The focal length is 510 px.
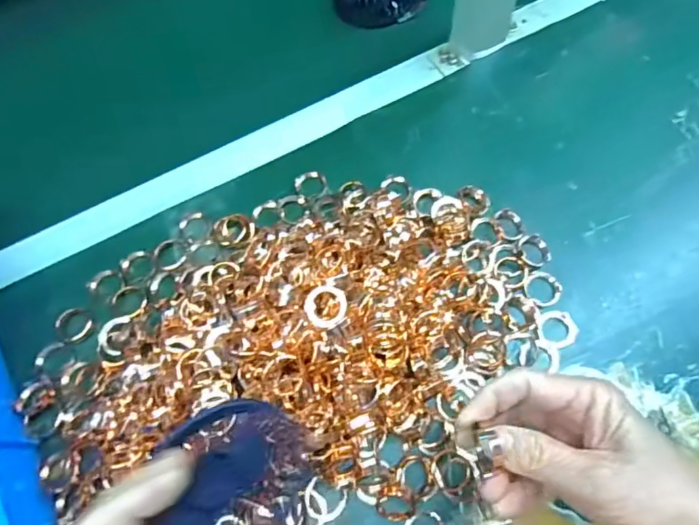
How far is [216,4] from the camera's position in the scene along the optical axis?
2.886 feet

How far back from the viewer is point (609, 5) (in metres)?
0.513

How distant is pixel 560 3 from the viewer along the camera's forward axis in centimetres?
52.5

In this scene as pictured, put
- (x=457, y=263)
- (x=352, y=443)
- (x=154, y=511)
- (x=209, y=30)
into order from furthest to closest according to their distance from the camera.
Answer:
(x=209, y=30) → (x=457, y=263) → (x=352, y=443) → (x=154, y=511)

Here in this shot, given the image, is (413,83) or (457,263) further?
(413,83)

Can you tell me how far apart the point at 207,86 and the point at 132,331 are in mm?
638

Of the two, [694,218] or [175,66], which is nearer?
[694,218]

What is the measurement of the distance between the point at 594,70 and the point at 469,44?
0.126m

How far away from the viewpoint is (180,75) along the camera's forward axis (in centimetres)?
89.5

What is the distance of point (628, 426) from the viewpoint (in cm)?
25.9

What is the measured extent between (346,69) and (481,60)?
1.658ft

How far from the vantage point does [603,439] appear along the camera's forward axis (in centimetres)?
26.3

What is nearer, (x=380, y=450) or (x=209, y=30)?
(x=380, y=450)

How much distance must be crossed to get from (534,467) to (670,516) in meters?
0.062

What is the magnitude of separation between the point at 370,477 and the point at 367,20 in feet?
1.482

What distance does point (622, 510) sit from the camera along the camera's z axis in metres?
0.239

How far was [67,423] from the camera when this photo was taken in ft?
1.264

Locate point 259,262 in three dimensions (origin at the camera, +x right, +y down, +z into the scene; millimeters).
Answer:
(-67, -1, 387)

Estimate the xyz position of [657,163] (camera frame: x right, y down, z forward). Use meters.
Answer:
(0.272, -0.087, 0.434)

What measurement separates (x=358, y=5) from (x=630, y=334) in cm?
41.6

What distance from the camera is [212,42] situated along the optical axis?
35.19 inches

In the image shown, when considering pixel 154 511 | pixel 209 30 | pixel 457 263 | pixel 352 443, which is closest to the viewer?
pixel 154 511

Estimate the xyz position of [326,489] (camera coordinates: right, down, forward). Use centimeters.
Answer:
(-1.5, 15.8, 36.4)
